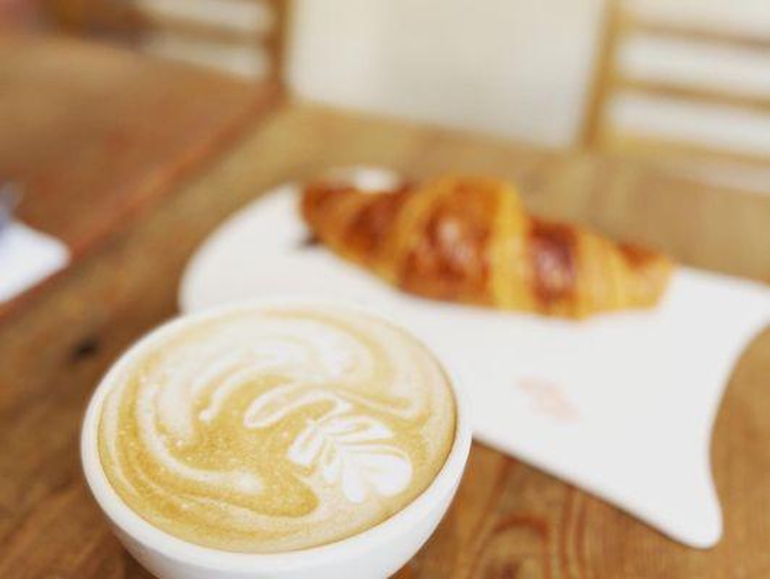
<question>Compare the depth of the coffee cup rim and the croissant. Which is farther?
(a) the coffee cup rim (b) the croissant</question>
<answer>b</answer>
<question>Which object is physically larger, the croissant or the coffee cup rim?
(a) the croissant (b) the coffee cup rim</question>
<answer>a</answer>
